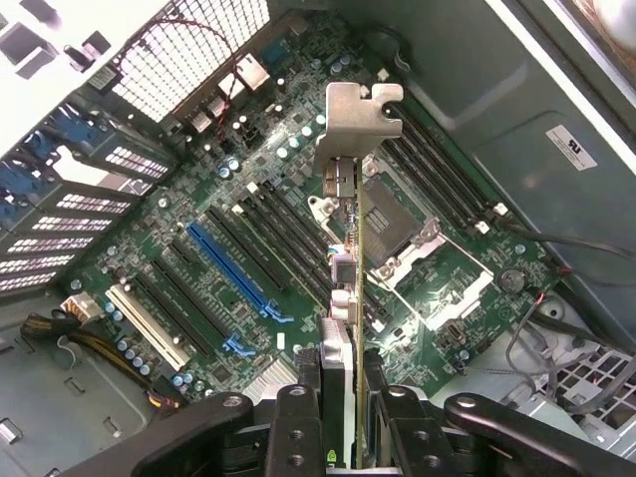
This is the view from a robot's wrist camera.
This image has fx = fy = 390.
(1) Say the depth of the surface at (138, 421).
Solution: It's about 29.1cm away.
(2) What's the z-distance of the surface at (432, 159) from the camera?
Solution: The camera is 32.5cm from the surface at (432, 159).
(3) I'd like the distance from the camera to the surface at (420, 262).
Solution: About 32.4cm from the camera.
